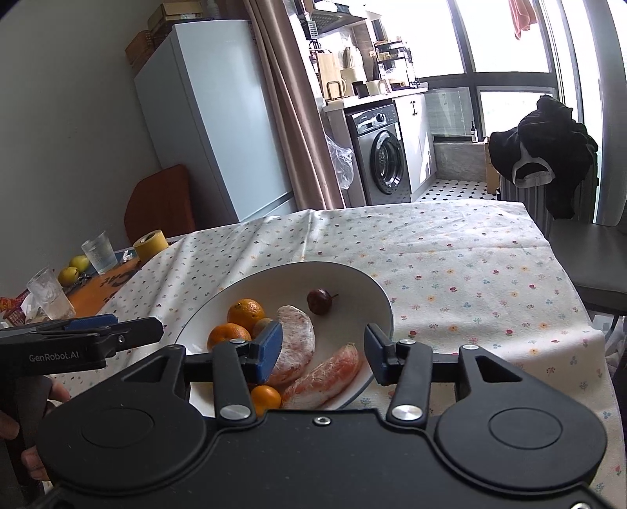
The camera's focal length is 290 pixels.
Is pixel (328, 110) nearer to the point the photo was taken from than pixel (533, 358)? Answer: No.
What distance separates pixel (386, 234) from the camera (centimeters)? Number only. Answer: 42
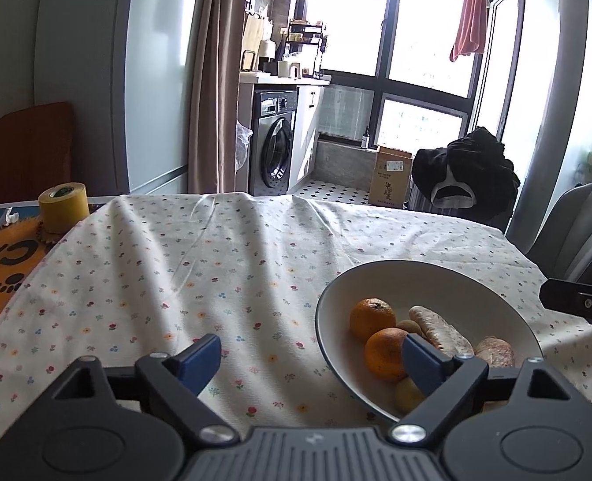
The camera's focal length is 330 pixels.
Is pixel (264, 76) nearer to the point the photo was taken from than pixel (112, 136)? Answer: No.
What distance separates pixel (567, 163) from the camera (centimeters)? Number only. Answer: 97
